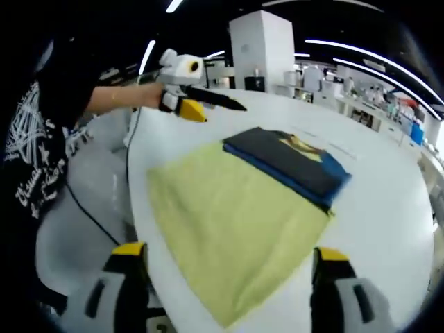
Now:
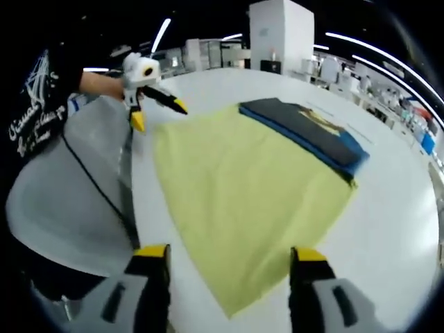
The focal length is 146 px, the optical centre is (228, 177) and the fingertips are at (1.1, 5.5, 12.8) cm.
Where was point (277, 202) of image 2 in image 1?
[258, 240]
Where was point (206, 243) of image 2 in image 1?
[202, 275]
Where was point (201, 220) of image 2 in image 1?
[196, 259]
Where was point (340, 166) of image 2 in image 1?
[318, 197]
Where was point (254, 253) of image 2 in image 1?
[242, 280]
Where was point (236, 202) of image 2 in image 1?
[224, 242]
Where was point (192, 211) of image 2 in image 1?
[188, 251]
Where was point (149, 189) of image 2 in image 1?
[151, 233]
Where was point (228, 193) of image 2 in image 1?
[217, 235]
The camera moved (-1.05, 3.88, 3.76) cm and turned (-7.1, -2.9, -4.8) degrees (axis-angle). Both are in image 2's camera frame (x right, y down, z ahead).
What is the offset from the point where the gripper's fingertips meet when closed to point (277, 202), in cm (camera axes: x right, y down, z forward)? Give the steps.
Match in image 1: (258, 240)
Lens distortion: too large to triangulate
Depth ~ 15.4 cm
Right of the camera ~ 5.5 cm
Down from the camera ~ 2.7 cm
Offset = (right, down, depth) - fingertips = (5.5, 2.7, 15.4) - (1.1, 5.5, 12.8) = (4.4, -2.8, 2.6) cm
Between the fingers? no
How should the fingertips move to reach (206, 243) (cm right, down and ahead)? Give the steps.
Match in image 1: (202, 275)
Lens distortion: too large to triangulate
Depth ~ 13.5 cm
Right of the camera ~ -2.2 cm
Down from the camera ~ 6.5 cm
Offset = (right, down, depth) - fingertips = (-2.2, 6.5, 13.5) - (1.1, 5.5, 12.8) = (-3.3, 1.0, 0.7) cm
Between the fingers? maybe
